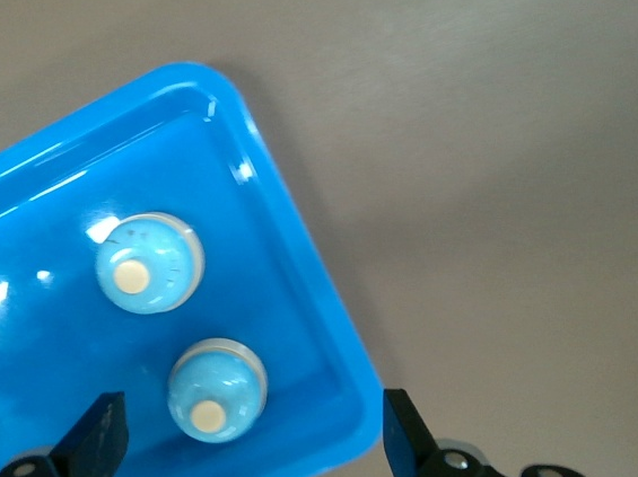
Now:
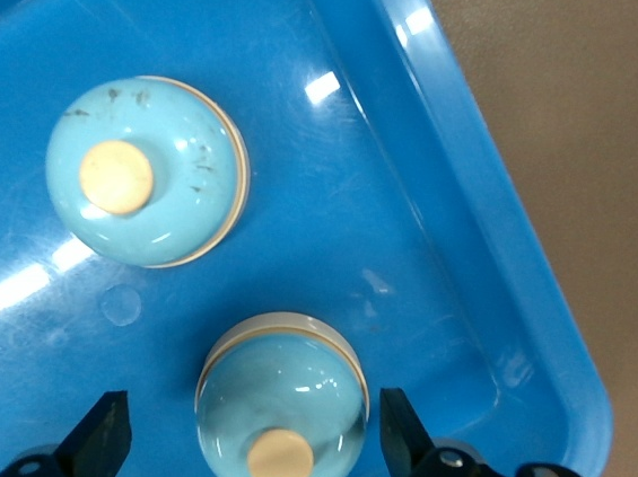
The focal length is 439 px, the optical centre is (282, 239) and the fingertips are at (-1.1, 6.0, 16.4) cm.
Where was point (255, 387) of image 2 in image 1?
[199, 379]
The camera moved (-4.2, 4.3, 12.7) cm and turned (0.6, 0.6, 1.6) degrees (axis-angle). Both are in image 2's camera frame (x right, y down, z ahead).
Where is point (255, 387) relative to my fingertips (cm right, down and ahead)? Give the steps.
Same point in image 1: (199, 379)
Lens distortion: small
With the camera's turn undone = (199, 379) rotated by (-0.6, -0.6, -1.6) degrees = (198, 387)
Disparity in x = 198 - 255 = -57 px
Pixels from centre = 198 - 282 = -84 px
Depth = (focal length * move right - pixels from centre * move ahead) / disparity = (439 * (-4.2) - (-84) * 12.7) / (-57) = (-1843.8 - (-1066.8)) / (-57) = -777 / (-57) = 13.6 cm
Right of the camera = (x - centre x) * depth / focal length = (255 - 282) * 13.6 / 439 = -0.8 cm
Down from the camera = (y - centre y) * depth / focal length = (387 - 239) * 13.6 / 439 = 4.6 cm
From the fingertips = (right, down, depth) - fingertips = (-0.8, 4.6, 13.6) - (-1.1, 6.0, 16.4) = (0.3, -1.4, -2.8) cm
Is that point where the fingertips would close? maybe
